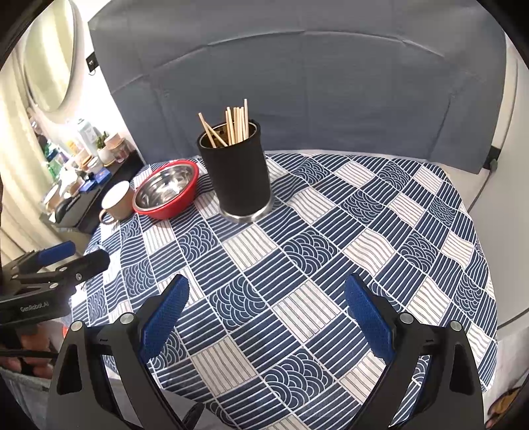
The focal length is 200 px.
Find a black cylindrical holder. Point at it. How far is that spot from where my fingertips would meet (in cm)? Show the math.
Where the fingertips would meet: pixel (265, 276), depth ≈ 12.9 cm
Black cylindrical holder: pixel (237, 169), depth ≈ 31.1 cm
Forward = object depth - fingertip depth = 31.1 - 12.9 = 18.2 cm
Right of the fingertips ≈ -4.2 cm
Down from the fingertips ≈ -11.6 cm
Distance = sqrt(forward^2 + right^2 + down^2) = sqrt(18.2^2 + (-4.2)^2 + (-11.6)^2) = 22.0 cm
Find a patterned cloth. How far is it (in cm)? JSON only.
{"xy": [267, 344], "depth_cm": 24.8}
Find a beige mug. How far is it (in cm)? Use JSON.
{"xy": [116, 203], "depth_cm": 41.4}
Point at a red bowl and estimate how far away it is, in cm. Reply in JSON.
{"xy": [155, 199], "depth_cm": 46.1}
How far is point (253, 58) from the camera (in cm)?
33.8
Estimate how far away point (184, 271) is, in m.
0.344
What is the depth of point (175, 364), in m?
0.235
